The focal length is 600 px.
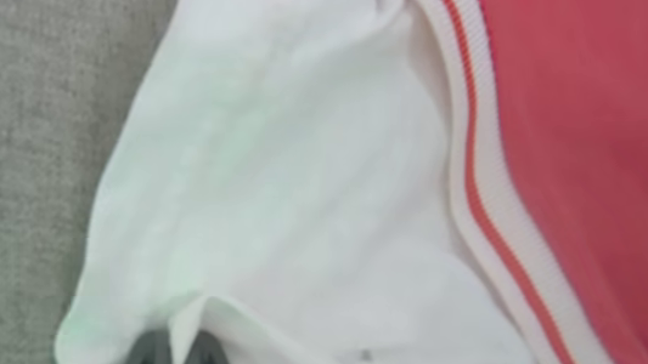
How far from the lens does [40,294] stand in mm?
76

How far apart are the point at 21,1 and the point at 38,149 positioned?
0.025 meters

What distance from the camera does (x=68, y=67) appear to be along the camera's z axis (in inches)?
3.49

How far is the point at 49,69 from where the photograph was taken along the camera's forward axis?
0.087 metres

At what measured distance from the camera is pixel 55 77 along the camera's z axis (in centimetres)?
8.7

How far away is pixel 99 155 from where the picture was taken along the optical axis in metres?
0.088

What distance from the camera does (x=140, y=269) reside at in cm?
8.6

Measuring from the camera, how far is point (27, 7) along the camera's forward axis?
0.289 feet

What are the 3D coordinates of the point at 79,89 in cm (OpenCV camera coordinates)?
(-3.7, -1.5, 8.8)

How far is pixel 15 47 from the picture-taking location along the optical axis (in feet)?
0.278

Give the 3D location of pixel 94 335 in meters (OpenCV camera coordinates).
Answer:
(-0.032, 0.022, 0.078)

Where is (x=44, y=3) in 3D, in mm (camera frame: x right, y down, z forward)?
(-44, -29, 90)

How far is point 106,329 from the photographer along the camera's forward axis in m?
0.080
